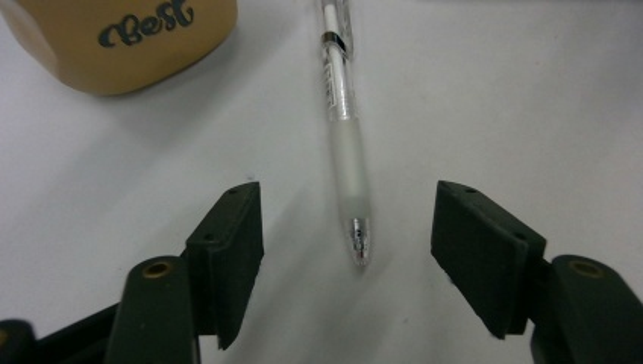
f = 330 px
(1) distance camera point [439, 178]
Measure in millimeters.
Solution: It's 134 millimeters away.
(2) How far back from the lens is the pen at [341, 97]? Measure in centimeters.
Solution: I'd say 14.0 centimeters.
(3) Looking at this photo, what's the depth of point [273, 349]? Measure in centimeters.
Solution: Maybe 11.2 centimeters.
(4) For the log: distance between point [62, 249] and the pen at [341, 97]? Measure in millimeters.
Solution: Best guess: 121 millimeters.
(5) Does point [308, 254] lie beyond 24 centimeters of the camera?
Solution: No
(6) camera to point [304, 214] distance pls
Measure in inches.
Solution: I'd estimate 5.0 inches.
